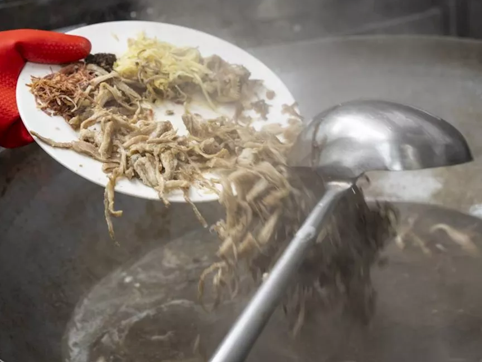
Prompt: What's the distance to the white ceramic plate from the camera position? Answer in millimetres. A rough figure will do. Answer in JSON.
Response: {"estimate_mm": 1075}

